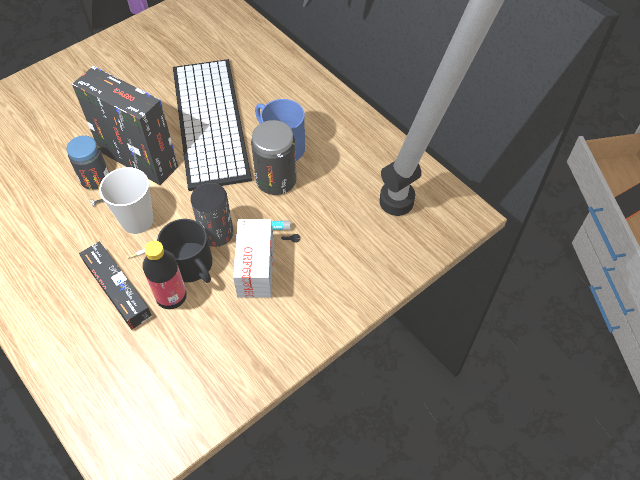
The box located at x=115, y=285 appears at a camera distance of 1.23 meters.
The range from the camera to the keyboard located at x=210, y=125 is 1.47 meters.
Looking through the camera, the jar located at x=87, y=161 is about 1.32 meters away.
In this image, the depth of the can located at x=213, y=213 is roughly 1.22 meters.
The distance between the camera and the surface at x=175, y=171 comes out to 1.42 meters.
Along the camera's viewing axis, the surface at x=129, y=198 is 1.34 meters out.
